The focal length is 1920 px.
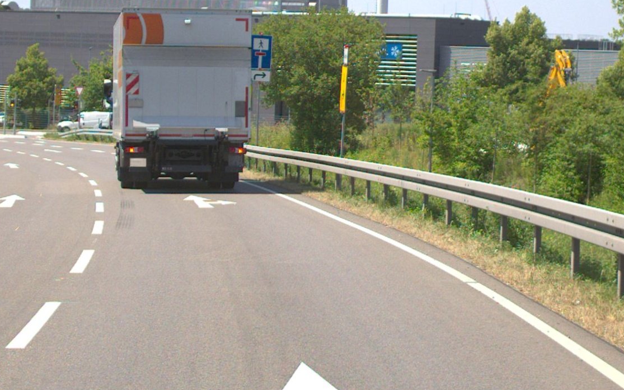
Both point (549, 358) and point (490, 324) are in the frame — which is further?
point (490, 324)

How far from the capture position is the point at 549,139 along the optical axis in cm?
6507

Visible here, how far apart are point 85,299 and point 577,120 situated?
48800mm

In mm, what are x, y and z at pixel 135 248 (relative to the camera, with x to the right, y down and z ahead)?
(-2005, 599, 21790)

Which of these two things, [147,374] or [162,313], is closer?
[147,374]

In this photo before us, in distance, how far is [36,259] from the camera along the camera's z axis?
64.8 feet

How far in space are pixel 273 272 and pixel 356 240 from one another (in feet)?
16.1

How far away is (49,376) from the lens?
443 inches

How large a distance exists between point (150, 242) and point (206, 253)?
75.6 inches

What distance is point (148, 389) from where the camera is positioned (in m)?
10.8

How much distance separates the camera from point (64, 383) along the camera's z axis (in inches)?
435

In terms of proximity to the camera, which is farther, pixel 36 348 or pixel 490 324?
pixel 490 324

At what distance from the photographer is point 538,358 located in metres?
12.4

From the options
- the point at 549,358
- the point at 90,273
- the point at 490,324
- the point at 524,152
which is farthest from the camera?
the point at 524,152

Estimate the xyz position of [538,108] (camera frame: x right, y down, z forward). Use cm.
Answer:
(766, -289, 6482)

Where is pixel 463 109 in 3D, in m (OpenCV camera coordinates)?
(5.83, -3.25, 73.45)

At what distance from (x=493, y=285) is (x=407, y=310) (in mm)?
2405

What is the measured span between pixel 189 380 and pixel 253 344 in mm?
1813

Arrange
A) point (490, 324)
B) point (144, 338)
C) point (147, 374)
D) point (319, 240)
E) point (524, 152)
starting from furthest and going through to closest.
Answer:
point (524, 152), point (319, 240), point (490, 324), point (144, 338), point (147, 374)

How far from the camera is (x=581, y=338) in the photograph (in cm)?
1346

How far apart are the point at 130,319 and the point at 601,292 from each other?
14.2ft

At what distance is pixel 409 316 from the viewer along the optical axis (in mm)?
14646

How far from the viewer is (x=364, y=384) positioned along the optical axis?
36.0ft
